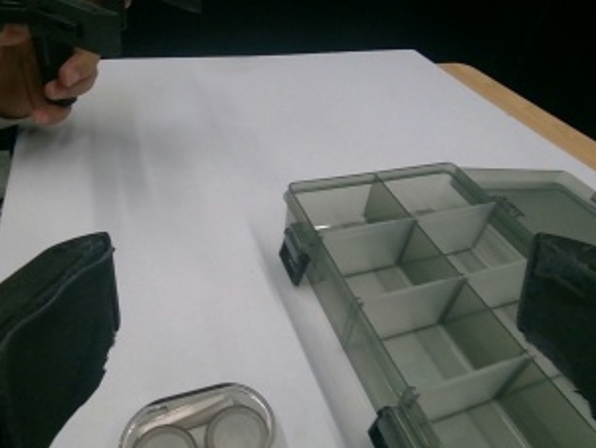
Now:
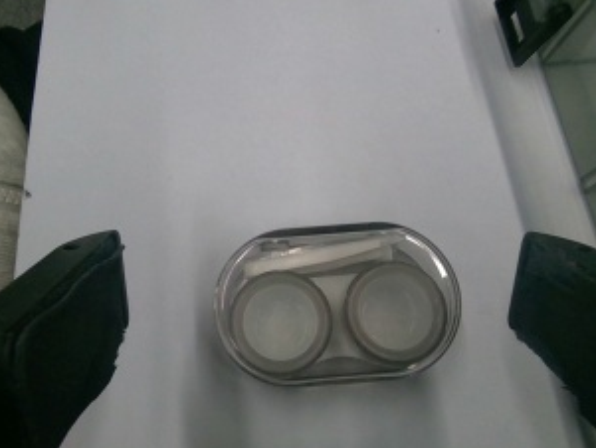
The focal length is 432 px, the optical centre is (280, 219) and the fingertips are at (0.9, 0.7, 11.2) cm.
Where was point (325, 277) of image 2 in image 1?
[194, 427]
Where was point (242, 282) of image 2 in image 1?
[137, 437]
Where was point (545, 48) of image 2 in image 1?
[308, 275]
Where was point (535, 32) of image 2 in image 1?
[298, 268]
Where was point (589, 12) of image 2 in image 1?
[317, 258]
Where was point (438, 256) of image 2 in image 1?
[260, 398]
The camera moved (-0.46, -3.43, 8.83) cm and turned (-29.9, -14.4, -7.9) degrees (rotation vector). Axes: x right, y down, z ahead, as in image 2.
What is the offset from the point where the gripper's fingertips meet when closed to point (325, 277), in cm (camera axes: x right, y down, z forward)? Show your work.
Same point in image 1: (194, 427)
Lens distortion: small
With the camera's turn undone = (194, 427) rotated by (29.9, 14.4, 7.9) degrees = (299, 181)
Disparity in y = 181 - 277 = -96 px
Pixels from centre = 181 - 219 = -38 px
Depth = (focal length * move down - pixels from centre * move ahead) / disparity = (432 * (-3.43) - (-38) * 8.83) / (-96) = (-1481.76 - (-335.54)) / (-96) = -1146.22 / (-96) = 11.9 cm
Right of the camera = (x - centre x) * depth / focal length = (325 - 280) * 11.9 / 432 = 1.2 cm
Down from the camera = (y - centre y) * depth / focal length = (277 - 219) * 11.9 / 432 = 1.6 cm
Offset = (right, down, depth) - fingertips = (1.2, 1.6, 11.9) - (0.9, 0.7, 11.2) = (0.3, 0.9, 0.7) cm
Is that point where the fingertips would close? maybe
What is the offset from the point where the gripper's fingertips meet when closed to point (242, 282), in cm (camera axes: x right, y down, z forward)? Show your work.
Same point in image 1: (137, 437)
Lens distortion: small
With the camera's turn undone = (137, 437) rotated by (29.9, 14.4, 7.9) degrees = (250, 180)
Disparity in y = 180 - 282 = -102 px
Pixels from centre = 180 - 219 = -39 px
Depth = (focal length * move down - pixels from centre * move ahead) / disparity = (432 * (-3.43) - (-39) * 8.83) / (-102) = (-1481.76 - (-344.37)) / (-102) = -1137.39 / (-102) = 11.2 cm
Right of the camera = (x - centre x) * depth / focal length = (242 - 280) * 11.2 / 432 = -1.0 cm
Down from the camera = (y - centre y) * depth / focal length = (282 - 219) * 11.2 / 432 = 1.6 cm
Offset = (right, down, depth) - fingertips = (-1.0, 1.6, 11.2) - (0.9, 0.7, 11.2) = (-1.9, 0.9, 0.0) cm
Is that point where the fingertips would close? yes
